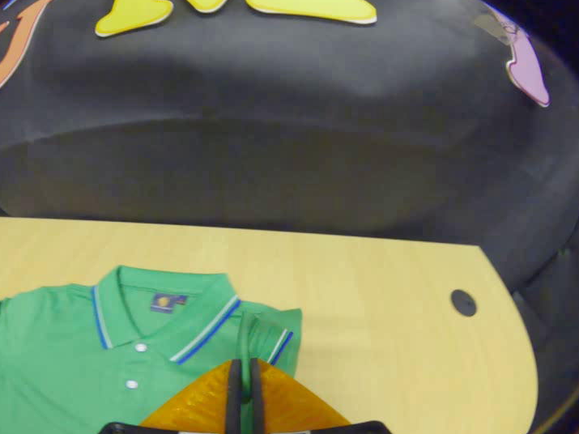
1. Between the green shirt near (x=79, y=372) and the spot at (x=121, y=265), what's the distance?
A. 168 mm B. 277 mm
A. 168 mm
2. Between the spot at (x=216, y=245) and the spot at (x=135, y=179), what's the distance?
A. 308 mm B. 168 mm C. 1043 mm D. 567 mm
B. 168 mm
3. Between the spot at (x=393, y=239) and the collar near (x=160, y=315), what's the distance?
A. 547 mm B. 385 mm C. 271 mm D. 191 mm
B. 385 mm
4. Between the spot at (x=190, y=76) and the spot at (x=428, y=210), what's the distance?
A. 696 mm B. 411 mm
B. 411 mm
5. The green shirt near (x=79, y=372) and the collar near (x=160, y=315): which of them is farther from the lens?
A. the collar B. the green shirt
A. the collar
6. What is the depth value of the spot at (x=178, y=287)?
A. 585 mm B. 126 mm C. 271 mm D. 58 mm
C. 271 mm
7. Estimate how far from the lens the spot at (x=190, y=76) is.
A. 472 mm B. 254 mm
B. 254 mm
8. Depth estimate for the spot at (x=216, y=245), please.
A. 726 mm B. 359 mm
B. 359 mm
